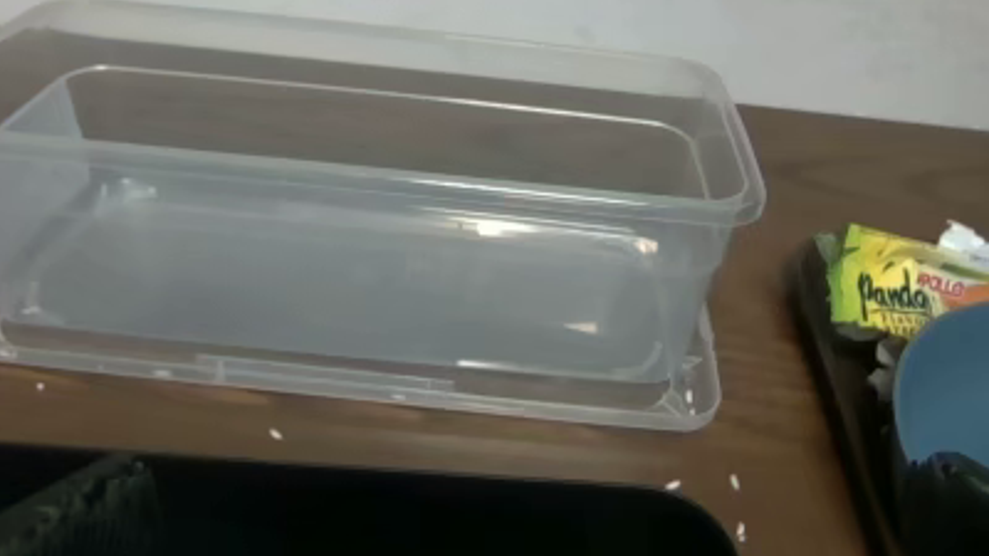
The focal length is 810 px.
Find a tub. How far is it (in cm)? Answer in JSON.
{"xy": [327, 213], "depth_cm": 29.1}
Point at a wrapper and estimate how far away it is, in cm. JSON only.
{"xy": [921, 285], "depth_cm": 35.1}
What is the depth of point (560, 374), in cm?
34.0
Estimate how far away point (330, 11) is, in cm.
58.8
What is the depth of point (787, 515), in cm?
29.7
